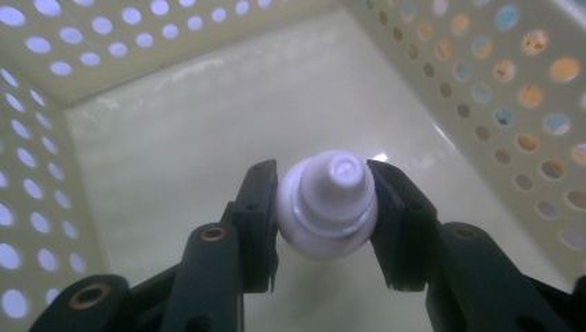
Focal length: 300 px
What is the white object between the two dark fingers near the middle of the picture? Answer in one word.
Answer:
Bottle
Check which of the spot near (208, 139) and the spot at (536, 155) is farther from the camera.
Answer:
The spot near (208, 139).
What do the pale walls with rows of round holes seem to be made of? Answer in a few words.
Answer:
Pale plastic
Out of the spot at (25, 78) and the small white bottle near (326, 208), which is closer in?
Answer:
The small white bottle near (326, 208).
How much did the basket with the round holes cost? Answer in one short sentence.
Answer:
The photo doesn't show what the basket cost, so I can't tell.
